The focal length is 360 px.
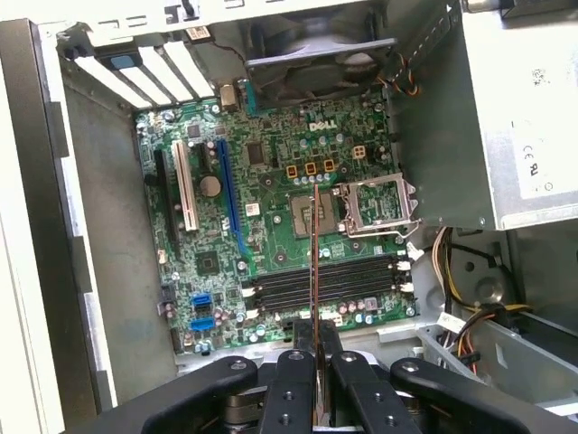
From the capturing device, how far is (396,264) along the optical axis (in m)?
0.341

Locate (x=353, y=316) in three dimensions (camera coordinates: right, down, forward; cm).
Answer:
(6.3, 9.4, 35.3)

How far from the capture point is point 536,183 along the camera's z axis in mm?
210

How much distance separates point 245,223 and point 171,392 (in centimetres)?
26.2

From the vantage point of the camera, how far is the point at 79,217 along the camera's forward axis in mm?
200

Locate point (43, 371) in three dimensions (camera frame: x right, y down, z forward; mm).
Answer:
(-251, 154, 361)

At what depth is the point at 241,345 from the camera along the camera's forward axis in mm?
355

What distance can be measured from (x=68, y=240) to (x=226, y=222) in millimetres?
166

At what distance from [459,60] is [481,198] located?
3.41 inches

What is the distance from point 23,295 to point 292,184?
297mm

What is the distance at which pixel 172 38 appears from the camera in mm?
227

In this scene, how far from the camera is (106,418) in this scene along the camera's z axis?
0.081 metres

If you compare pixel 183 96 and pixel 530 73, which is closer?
pixel 530 73

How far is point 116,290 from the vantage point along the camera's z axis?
10.72 inches

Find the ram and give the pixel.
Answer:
(313, 258)

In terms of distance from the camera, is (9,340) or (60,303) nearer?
(60,303)

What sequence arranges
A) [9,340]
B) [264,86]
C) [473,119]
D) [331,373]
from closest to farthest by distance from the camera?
[331,373] → [473,119] → [264,86] → [9,340]

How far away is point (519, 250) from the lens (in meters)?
0.344
